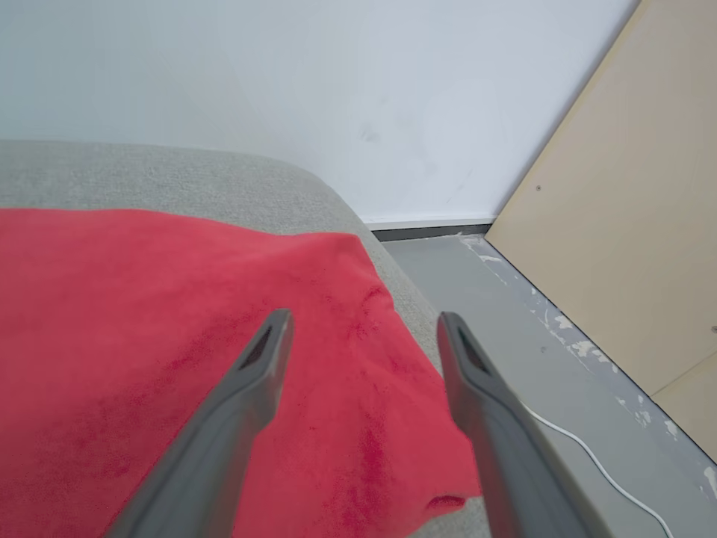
Q1. At what distance from the camera does the surface at (79, 68) appear, in m? Just the number.
A1. 0.411

Q2. is the surface at (609, 106) behind the surface at (328, 28) depth-wise
Write 1 for yes and 0 for no.
A2. 1

Q3. Let me know whether the surface at (207, 116) is farther from the camera than 0.2 metres. Write 1 for yes and 0 for no.
A3. 1

Q4. what's the real distance the surface at (629, 256) to the surface at (256, 99)
Give it in m. Just the number.
A4. 0.764

